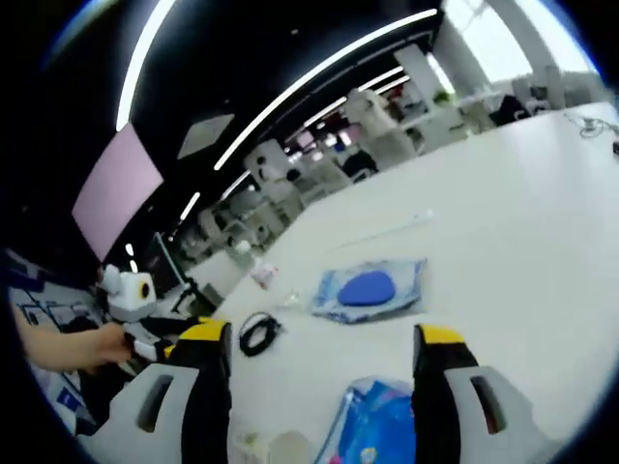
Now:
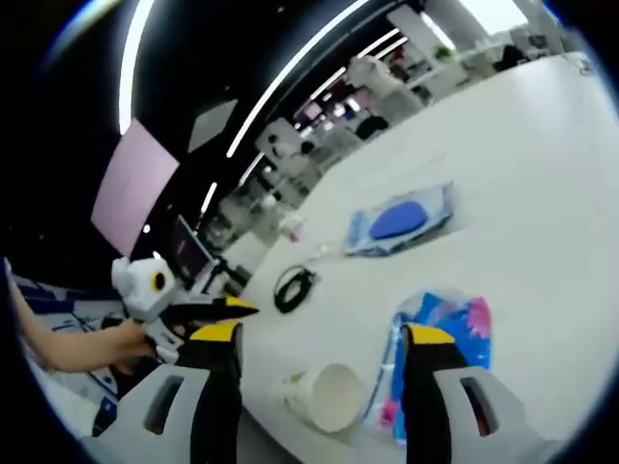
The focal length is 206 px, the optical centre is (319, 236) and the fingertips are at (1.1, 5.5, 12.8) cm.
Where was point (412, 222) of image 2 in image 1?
[380, 296]
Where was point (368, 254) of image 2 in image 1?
[333, 319]
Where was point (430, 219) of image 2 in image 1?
[398, 298]
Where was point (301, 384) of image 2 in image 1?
[256, 446]
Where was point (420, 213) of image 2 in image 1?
[389, 287]
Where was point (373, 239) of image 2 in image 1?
[340, 304]
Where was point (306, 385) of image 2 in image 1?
[260, 447]
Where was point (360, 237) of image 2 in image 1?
[328, 298]
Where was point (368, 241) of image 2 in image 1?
[334, 304]
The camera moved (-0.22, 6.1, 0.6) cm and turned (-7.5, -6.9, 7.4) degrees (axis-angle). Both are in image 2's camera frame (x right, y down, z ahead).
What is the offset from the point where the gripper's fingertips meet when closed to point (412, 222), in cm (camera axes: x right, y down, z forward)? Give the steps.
Same point in image 1: (380, 296)
Lens distortion: too large to triangulate
Estimated depth ≈ 29.5 cm
Right of the camera ≈ 14.3 cm
Down from the camera ≈ -2.1 cm
Offset = (right, down, depth) − fingertips = (14.3, -2.1, 29.5) − (1.1, 5.5, 12.8) = (13.2, -7.6, 16.7) cm
Would the fingertips close on that exact spot? no
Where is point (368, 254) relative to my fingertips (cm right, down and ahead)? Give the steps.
Same point in image 1: (333, 319)
Lens distortion: too large to triangulate
Estimated depth ≈ 33.7 cm
Right of the camera ≈ 8.2 cm
Down from the camera ≈ 3.1 cm
Offset = (right, down, depth) − fingertips = (8.2, 3.1, 33.7) − (1.1, 5.5, 12.8) = (7.1, -2.4, 20.9) cm
Would the fingertips close on that exact spot? no
